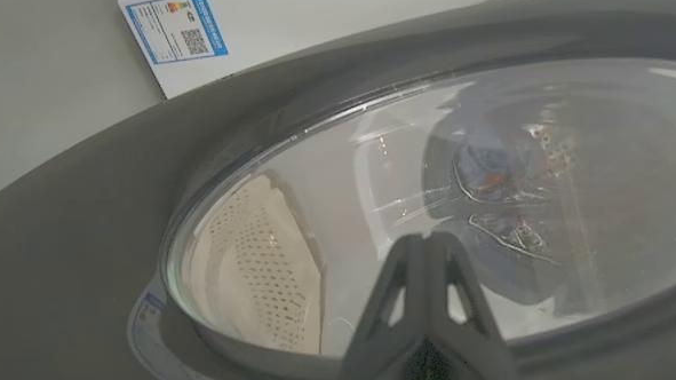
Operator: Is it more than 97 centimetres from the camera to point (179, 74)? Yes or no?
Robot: no
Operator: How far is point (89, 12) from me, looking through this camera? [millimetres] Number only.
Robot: 589
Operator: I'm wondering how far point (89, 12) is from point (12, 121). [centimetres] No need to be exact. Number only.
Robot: 14
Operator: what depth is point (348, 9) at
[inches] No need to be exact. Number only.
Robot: 20
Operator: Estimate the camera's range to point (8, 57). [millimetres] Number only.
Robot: 525
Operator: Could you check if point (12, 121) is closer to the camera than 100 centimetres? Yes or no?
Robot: yes
